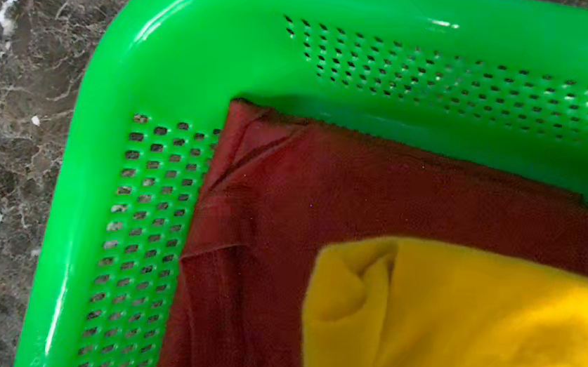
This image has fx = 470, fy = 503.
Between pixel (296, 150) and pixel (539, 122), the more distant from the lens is pixel (296, 150).
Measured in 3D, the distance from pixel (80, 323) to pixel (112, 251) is 1.1 in.
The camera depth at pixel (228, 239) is 9.2 in.
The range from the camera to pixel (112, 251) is 8.2 in.
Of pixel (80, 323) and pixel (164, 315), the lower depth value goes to pixel (80, 323).
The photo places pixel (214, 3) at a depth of 6.7 in.
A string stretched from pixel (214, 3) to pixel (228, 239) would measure 4.2 in.
